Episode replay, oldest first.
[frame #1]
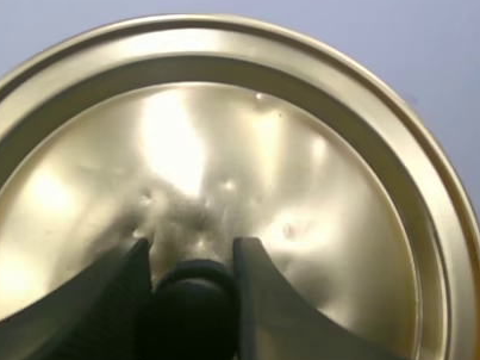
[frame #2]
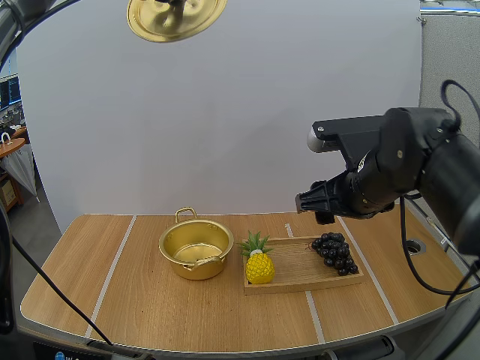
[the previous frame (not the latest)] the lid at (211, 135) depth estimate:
15.1 cm
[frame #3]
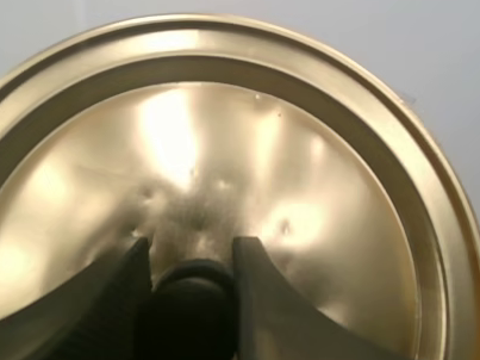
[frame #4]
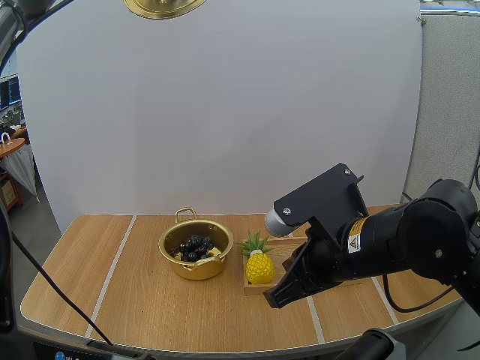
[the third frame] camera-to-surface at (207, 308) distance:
11.5 cm
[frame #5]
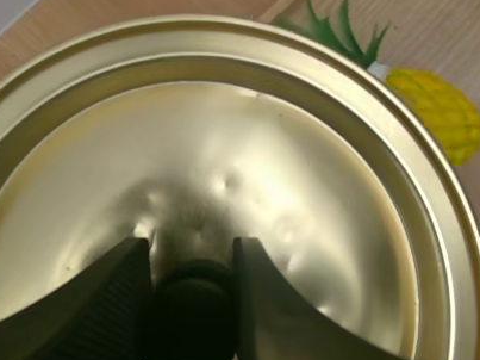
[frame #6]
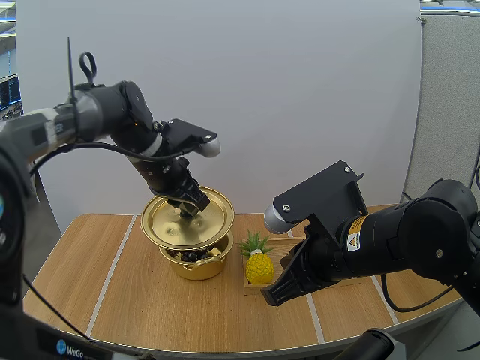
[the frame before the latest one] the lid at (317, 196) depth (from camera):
14.6 cm
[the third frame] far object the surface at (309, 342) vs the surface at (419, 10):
the surface at (419, 10)
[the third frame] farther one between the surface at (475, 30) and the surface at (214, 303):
the surface at (475, 30)
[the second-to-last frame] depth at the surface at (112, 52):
13.8 cm
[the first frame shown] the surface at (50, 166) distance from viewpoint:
15.2 cm
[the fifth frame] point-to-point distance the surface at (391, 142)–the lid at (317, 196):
2.8 cm
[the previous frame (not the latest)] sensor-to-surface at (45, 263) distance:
14.7 cm
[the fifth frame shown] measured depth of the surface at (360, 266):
14.6 cm
